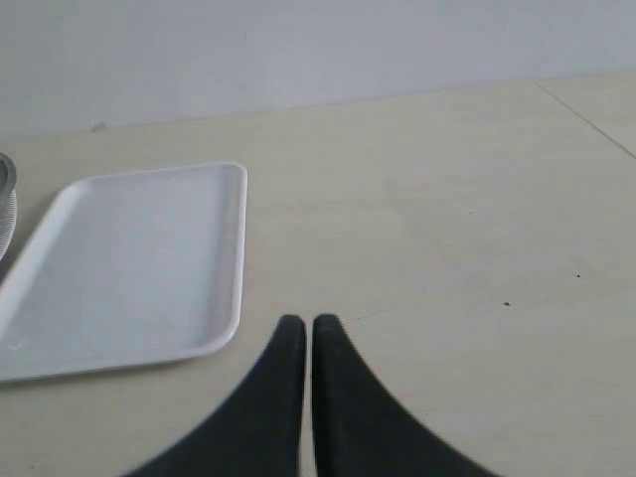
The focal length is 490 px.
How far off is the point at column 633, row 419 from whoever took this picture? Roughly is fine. Around 11 in.
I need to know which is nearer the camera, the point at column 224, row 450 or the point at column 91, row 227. The point at column 224, row 450.
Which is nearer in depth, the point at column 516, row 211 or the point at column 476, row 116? The point at column 516, row 211.
